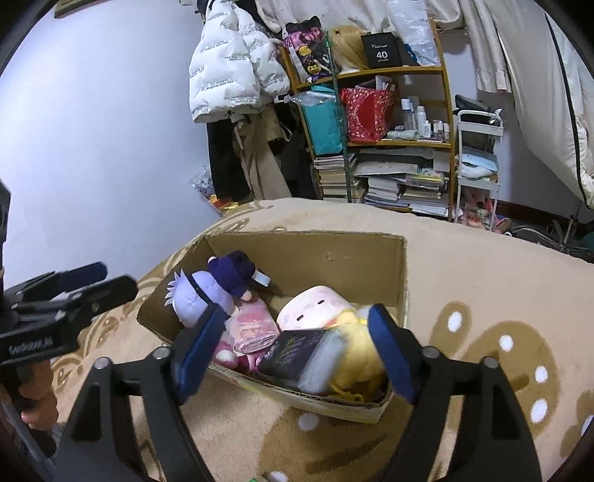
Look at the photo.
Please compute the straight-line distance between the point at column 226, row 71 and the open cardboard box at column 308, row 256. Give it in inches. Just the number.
34.3
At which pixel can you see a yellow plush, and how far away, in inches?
column 358, row 367, 5.2 in
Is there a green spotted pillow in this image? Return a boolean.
false
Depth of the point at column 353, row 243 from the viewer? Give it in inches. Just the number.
8.3
